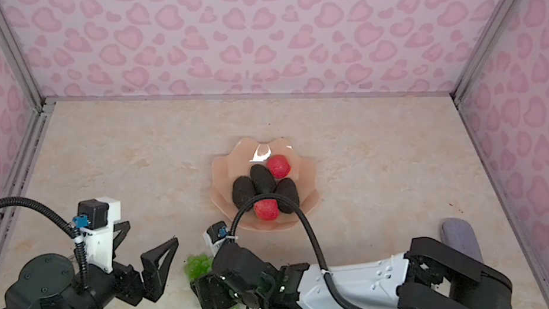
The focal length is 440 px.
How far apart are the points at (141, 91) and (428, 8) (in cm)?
77.3
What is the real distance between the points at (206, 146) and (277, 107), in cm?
23.1
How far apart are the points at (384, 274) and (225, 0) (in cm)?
73.5
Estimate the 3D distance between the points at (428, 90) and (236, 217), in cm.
78.2
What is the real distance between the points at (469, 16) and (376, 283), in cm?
83.1
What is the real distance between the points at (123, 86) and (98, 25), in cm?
21.0
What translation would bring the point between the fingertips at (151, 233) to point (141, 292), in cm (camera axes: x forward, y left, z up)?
-7.4, 0.1, -6.3
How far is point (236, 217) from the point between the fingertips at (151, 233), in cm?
17.8
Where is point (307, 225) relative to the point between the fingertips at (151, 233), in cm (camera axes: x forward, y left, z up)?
2.5, -24.0, 0.7
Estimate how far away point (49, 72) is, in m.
1.205
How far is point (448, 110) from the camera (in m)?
1.215
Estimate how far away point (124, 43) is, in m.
1.130
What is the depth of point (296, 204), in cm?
97.9
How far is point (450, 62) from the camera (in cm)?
118.6
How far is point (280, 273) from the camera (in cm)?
70.5
